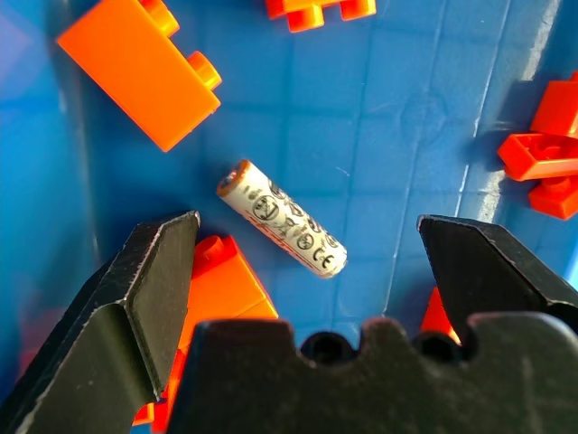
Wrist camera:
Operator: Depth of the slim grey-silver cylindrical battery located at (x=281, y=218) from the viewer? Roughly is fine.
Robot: About 0.11 m.
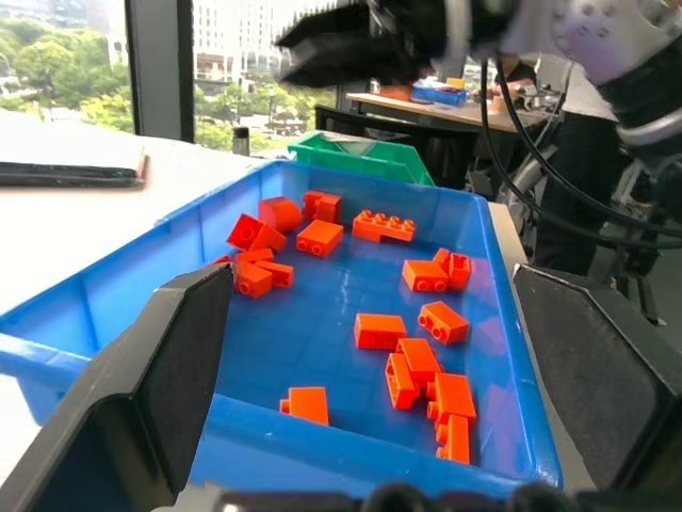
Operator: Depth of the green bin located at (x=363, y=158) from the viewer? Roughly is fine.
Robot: About 0.47 m.
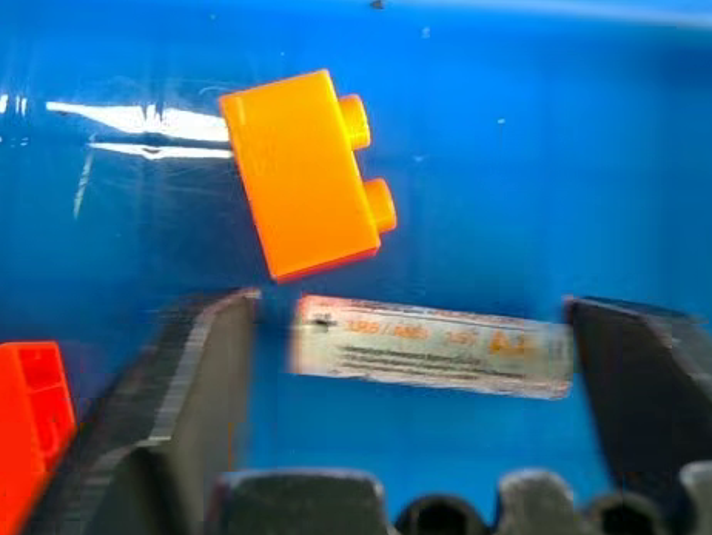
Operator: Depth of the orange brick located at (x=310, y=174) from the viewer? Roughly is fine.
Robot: About 0.10 m.
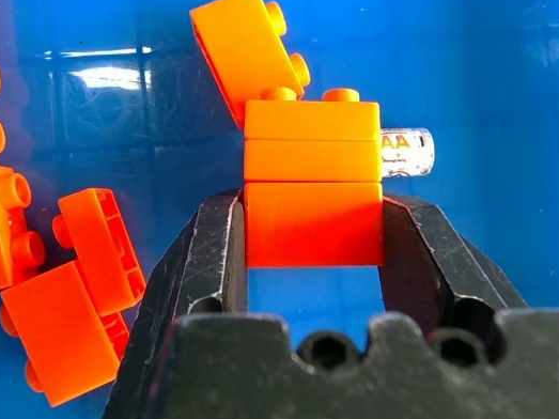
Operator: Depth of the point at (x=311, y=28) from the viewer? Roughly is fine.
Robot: About 0.13 m.
